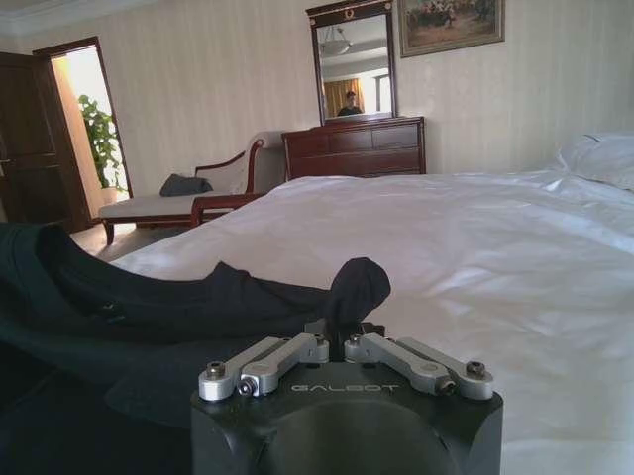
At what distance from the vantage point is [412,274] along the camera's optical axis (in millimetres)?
573

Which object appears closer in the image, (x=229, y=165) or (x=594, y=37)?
(x=594, y=37)

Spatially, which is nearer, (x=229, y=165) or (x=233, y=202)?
(x=233, y=202)

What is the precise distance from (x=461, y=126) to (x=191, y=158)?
8.742 ft

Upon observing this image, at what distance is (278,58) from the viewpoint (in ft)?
11.66

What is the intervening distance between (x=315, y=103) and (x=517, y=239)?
10.527 feet

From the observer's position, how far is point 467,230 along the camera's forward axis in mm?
713

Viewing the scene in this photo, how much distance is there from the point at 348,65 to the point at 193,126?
169.3 centimetres

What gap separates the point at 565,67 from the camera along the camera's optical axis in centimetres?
295.6

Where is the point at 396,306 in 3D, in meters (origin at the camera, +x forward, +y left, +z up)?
(0.497, -0.108, -0.084)

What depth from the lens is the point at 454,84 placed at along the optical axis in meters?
3.21

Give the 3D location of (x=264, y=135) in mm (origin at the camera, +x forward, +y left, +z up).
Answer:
(3084, 389, 845)

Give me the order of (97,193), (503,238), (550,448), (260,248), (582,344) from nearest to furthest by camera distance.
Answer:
(550,448)
(582,344)
(503,238)
(260,248)
(97,193)

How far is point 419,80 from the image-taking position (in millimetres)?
3273

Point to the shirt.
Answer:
(359, 283)

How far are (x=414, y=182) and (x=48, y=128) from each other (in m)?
4.59

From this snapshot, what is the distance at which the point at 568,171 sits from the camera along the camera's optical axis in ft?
4.49

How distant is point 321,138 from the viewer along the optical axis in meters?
3.18
